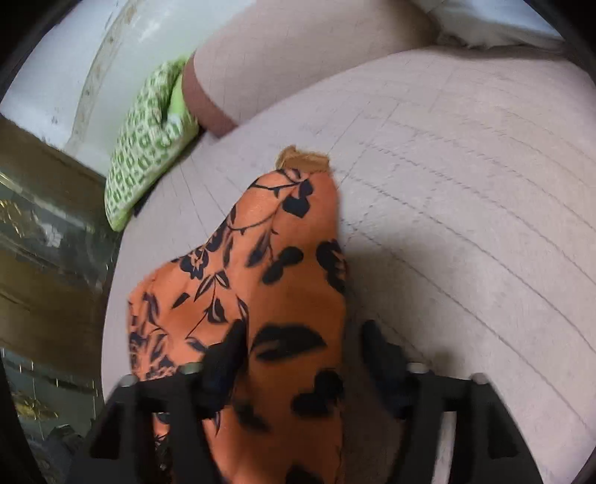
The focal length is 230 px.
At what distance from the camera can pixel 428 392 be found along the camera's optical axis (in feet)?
0.20

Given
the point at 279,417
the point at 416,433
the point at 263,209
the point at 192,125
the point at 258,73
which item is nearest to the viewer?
the point at 416,433

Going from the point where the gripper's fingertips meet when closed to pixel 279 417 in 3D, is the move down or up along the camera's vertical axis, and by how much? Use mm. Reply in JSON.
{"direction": "down", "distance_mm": 28}

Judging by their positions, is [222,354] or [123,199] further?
[123,199]

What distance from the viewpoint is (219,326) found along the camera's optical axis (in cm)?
14.6

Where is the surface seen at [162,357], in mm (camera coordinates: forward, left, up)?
(160, 119, -87)

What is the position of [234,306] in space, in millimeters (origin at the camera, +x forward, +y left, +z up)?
(144, 43, -32)

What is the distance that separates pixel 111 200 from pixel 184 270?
0.59 meters

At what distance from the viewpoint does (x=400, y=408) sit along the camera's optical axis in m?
0.06

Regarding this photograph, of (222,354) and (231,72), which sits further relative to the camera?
(231,72)

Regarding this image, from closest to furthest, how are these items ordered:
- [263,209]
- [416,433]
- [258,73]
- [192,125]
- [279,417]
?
[416,433] < [279,417] < [263,209] < [258,73] < [192,125]

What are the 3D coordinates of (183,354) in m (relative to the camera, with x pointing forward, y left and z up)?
(0.149, 0.089, -0.075)

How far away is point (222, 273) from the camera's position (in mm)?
159

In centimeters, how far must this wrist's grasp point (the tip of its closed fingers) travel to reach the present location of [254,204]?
8.5

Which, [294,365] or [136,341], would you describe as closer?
[294,365]

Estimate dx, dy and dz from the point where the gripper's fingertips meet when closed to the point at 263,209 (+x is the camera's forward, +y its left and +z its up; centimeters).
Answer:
(2.3, 2.6, 6.8)

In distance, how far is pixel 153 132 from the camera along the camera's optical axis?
14.67 inches

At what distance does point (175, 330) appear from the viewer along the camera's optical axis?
0.16m

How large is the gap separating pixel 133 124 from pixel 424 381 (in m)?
0.64

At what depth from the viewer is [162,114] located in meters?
0.38

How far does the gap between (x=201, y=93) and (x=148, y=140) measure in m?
0.17

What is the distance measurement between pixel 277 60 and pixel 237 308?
1.143 feet

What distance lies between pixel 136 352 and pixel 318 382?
21.4 cm

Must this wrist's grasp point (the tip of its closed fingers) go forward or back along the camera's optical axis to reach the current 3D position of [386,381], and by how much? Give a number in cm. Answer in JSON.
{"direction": "back", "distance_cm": 5.7}

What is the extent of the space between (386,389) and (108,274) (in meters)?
1.14

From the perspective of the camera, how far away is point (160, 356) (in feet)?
0.53

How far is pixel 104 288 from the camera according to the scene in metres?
0.75
